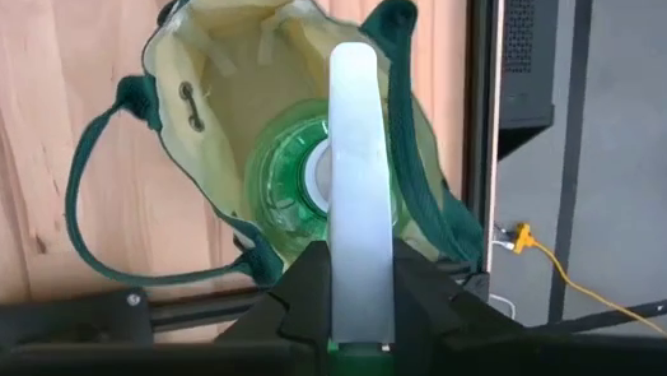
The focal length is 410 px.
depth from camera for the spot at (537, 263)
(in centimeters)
Roughly 159.1 cm.

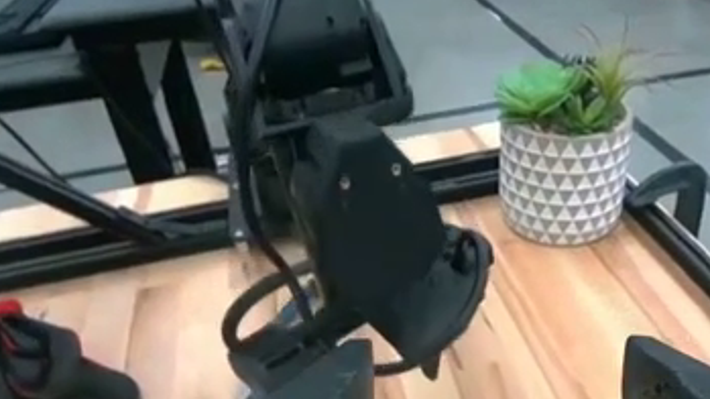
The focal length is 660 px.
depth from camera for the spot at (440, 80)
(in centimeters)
Roughly 342.7 cm.

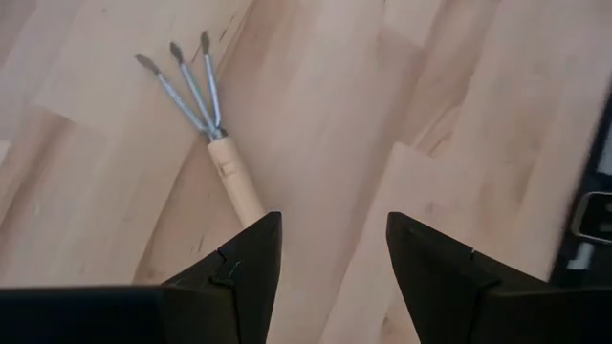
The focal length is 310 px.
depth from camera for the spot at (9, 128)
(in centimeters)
Roughly 18.2 cm.

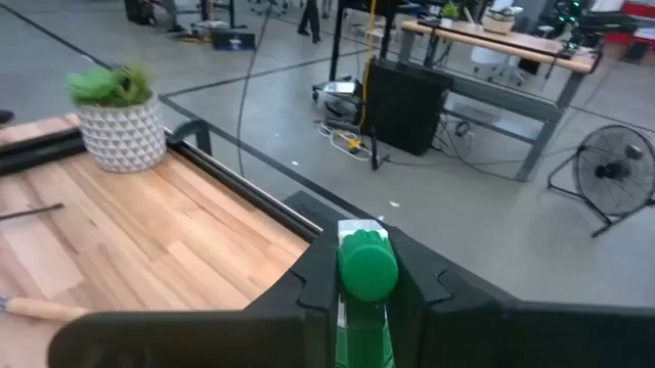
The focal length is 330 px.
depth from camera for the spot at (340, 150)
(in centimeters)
Roughly 249.7 cm.

